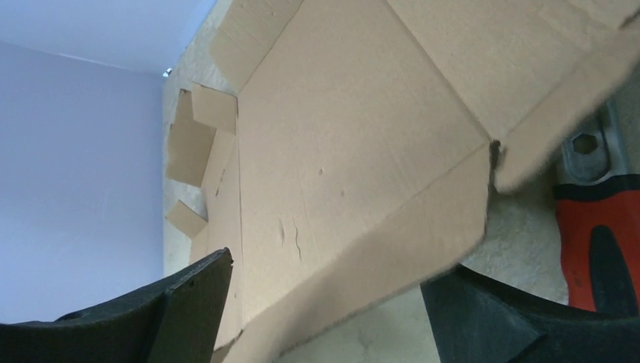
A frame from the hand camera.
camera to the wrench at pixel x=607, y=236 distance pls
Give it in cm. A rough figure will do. 13 centimetres
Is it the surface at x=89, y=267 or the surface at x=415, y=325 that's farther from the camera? the surface at x=89, y=267
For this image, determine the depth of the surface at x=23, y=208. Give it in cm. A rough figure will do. 68 centimetres
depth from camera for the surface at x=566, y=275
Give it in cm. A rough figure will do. 14 centimetres
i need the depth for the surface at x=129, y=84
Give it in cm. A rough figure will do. 84 centimetres
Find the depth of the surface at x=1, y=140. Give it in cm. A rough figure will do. 68 centimetres
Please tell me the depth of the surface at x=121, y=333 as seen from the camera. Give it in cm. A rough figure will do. 7 centimetres
